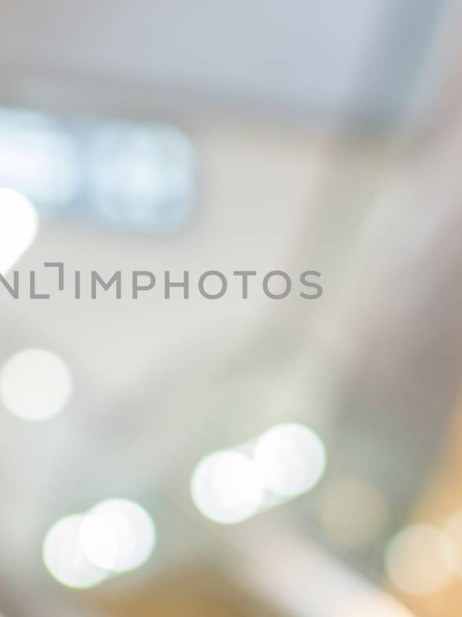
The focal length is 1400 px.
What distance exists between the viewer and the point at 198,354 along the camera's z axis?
16.8 feet

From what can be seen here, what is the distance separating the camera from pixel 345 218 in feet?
20.6

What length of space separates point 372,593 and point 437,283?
1.56 metres

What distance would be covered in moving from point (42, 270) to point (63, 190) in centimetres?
48

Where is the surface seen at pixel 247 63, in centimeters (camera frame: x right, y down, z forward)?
(9, -132, 754)

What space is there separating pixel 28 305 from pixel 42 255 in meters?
0.32

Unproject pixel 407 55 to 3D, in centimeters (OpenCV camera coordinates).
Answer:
(95, -137, 761)

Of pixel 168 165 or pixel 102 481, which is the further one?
pixel 168 165

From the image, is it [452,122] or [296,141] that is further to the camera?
[296,141]

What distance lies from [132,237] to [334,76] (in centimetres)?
154

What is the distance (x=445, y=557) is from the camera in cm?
319

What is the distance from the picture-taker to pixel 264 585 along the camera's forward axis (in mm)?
3368

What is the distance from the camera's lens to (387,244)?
501cm

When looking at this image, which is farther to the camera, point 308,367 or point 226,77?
point 226,77

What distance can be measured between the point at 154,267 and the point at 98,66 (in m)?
1.47

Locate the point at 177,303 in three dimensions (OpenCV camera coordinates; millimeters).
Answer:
(-332, -32, 8709)

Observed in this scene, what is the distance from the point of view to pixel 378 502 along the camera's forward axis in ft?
11.5

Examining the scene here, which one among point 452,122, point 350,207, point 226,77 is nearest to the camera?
point 452,122

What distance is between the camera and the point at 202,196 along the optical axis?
325 inches

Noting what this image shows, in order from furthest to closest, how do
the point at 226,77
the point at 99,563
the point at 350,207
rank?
1. the point at 226,77
2. the point at 350,207
3. the point at 99,563

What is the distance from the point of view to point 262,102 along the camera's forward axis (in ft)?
25.1

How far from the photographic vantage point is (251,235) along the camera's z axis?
8.46 meters

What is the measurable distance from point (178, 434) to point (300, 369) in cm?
42
